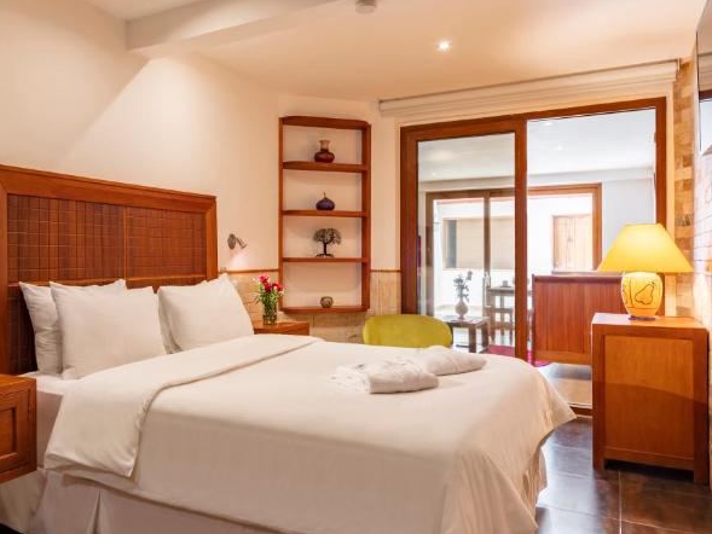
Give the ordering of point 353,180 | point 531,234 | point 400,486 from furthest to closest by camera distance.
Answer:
point 531,234 > point 353,180 > point 400,486

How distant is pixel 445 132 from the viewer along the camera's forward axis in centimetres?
528

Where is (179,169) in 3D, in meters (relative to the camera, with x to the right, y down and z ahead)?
(-1.15, -0.63, 3.89)

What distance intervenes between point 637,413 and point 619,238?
1037mm

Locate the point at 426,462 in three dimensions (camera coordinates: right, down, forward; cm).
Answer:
(19, 54, 172)

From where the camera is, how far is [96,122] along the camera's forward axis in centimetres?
324

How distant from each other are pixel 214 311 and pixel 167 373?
3.31 ft

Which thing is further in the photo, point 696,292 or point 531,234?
point 531,234

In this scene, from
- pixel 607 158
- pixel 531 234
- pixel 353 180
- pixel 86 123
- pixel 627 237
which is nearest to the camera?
pixel 86 123

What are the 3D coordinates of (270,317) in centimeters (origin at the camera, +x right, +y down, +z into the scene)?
(-63, 36, 437)

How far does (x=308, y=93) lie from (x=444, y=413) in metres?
3.68

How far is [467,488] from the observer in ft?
5.57

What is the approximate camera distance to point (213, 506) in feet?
6.47

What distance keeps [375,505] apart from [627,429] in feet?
7.95

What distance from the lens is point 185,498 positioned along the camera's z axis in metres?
2.02

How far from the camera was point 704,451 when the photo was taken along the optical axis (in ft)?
11.4

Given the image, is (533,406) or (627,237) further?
(627,237)

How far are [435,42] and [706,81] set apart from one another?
1651 millimetres

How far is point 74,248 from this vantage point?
9.93ft

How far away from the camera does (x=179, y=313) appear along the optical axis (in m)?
3.25

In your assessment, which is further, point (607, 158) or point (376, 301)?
point (607, 158)

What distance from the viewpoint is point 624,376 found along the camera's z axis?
367 centimetres

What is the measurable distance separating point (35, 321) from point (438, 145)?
12.2ft
